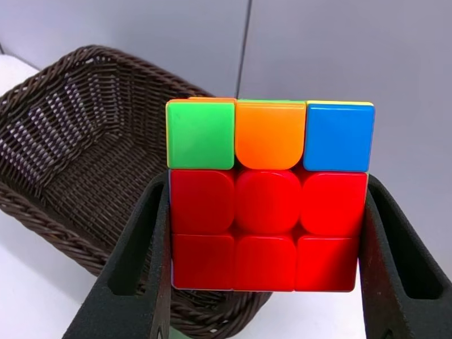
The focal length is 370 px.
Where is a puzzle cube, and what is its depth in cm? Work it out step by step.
Pixel: (267, 203)
Endpoints: (170, 192), (364, 197)
Size in the image = sqrt((364 - 170)^2 + (197 - 192)^2) = 194 px
True size: about 6.0 cm
Depth = focal length * true size / size in the image = 370 * 6.0 / 194 = 11.4 cm
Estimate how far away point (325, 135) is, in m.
0.109
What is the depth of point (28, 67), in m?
0.526
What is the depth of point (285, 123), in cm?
10.8
